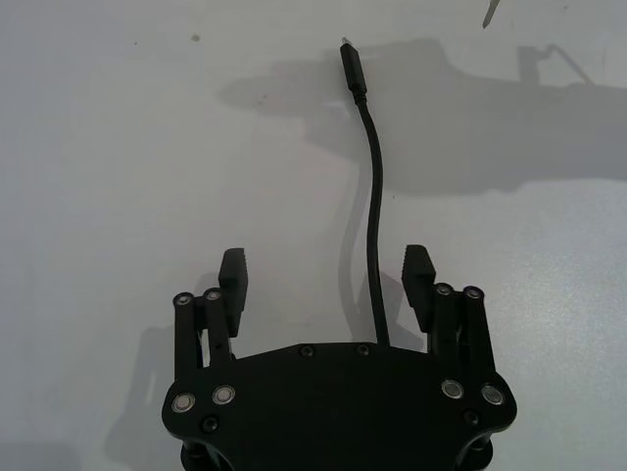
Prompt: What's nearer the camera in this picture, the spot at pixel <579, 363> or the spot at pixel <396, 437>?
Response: spot at pixel <396, 437>

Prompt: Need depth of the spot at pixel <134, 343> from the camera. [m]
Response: 0.183

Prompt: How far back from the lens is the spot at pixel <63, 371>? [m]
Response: 0.179

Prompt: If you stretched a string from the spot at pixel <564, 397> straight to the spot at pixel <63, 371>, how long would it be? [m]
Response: 0.226

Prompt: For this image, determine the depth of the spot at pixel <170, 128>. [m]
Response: 0.219

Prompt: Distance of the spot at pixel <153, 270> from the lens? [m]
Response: 0.192

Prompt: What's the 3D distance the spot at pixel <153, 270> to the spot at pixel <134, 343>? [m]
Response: 0.036

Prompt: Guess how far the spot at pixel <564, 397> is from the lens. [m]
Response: 0.164

